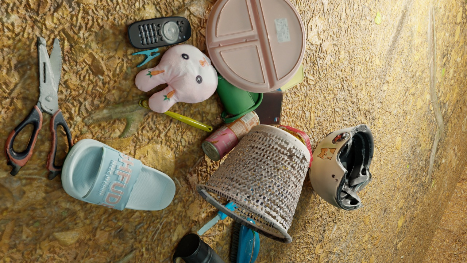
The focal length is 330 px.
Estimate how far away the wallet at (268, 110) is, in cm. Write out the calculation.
Opposite edges: (272, 91), (272, 125)
Actual span ≈ 9.0 cm
Apparent span = 125 - 91 = 34 px
Distance from the camera = focal length * actual span / apparent span = 330 * 9.0 / 34 = 87.4 cm
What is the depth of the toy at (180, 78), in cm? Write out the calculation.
Opposite edges: (148, 106), (212, 66)
Actual span ≈ 14.7 cm
Apparent span = sqrt((212 - 148)^2 + (106 - 66)^2) = 75 px
Distance from the camera = focal length * actual span / apparent span = 330 * 14.7 / 75 = 64.7 cm
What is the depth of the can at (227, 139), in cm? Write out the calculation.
Opposite edges: (206, 155), (255, 112)
Actual span ≈ 15.2 cm
Apparent span = sqrt((255 - 206)^2 + (155 - 112)^2) = 65 px
Distance from the camera = focal length * actual span / apparent span = 330 * 15.2 / 65 = 77.2 cm
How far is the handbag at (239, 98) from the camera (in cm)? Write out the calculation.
Opposite edges: (224, 78), (224, 122)
Actual span ≈ 10.1 cm
Apparent span = 122 - 78 = 44 px
Distance from the camera = focal length * actual span / apparent span = 330 * 10.1 / 44 = 75.8 cm
